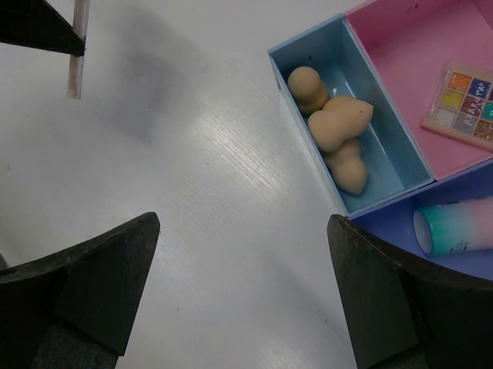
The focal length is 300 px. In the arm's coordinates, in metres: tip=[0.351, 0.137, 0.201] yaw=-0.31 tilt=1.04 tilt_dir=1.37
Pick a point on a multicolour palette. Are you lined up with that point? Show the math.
Multicolour palette: pixel (461, 111)
Going straight down, the gripper lands at: (281, 227)
Error right in the image: about 0.181 m
Error up in the image: about 0.111 m
Image right, in the arm's axes = (cos(yaw), sin(yaw)) = (cos(-0.31), sin(-0.31)) = (0.952, -0.305)
Image up, in the arm's axes = (-sin(yaw), cos(yaw)) = (0.305, 0.952)
Move = error right * image right + error up * image up = 0.181 * (0.952, -0.305) + 0.111 * (0.305, 0.952) = (0.206, 0.050) m
Goal = tip + move = (0.351, 0.137) + (0.206, 0.050) = (0.557, 0.187) m
Distance to move = sqrt(0.206^2 + 0.050^2) = 0.212 m
Lined up (within 0.02 m)? 0.212 >= 0.02, so no
